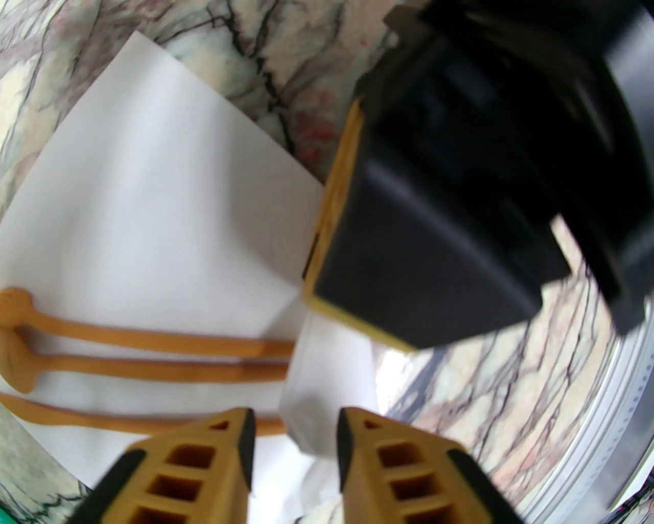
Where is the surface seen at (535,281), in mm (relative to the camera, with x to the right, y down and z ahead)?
(55, 7, 63)

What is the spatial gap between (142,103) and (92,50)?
44 mm

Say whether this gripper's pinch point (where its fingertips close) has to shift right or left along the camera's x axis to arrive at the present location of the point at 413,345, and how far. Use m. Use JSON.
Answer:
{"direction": "right", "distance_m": 0.035}

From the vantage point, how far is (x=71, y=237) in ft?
0.379

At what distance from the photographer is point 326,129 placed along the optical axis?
0.120 m

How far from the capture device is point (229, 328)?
0.123m

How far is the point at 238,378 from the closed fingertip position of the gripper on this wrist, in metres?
0.033

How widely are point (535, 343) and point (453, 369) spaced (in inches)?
2.08

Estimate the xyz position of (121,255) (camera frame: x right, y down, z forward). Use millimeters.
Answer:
(-67, 1, 118)

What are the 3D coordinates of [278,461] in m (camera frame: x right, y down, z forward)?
(-0.008, 0.092, 0.129)

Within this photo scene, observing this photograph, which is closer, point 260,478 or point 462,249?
point 462,249

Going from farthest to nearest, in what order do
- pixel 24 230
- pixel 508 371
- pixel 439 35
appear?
pixel 508 371 → pixel 24 230 → pixel 439 35

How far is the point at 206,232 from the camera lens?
120 millimetres

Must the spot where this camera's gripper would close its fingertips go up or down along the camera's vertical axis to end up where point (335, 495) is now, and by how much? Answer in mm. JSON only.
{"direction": "down", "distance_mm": 74}

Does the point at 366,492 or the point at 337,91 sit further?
the point at 337,91

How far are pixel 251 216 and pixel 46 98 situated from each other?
0.114 m

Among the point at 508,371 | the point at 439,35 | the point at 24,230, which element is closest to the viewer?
the point at 439,35

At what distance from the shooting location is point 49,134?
0.364ft

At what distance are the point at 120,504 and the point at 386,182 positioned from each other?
73 millimetres

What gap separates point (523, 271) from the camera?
61 mm

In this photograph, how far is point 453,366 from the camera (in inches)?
5.18

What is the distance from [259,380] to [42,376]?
0.359 ft

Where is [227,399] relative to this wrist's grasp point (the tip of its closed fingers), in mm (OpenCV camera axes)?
(-23, 13, 33)

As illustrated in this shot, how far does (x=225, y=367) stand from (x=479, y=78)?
0.389 ft

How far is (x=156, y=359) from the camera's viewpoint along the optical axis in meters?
0.120

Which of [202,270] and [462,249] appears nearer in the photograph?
[462,249]

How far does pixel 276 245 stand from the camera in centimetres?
12.2
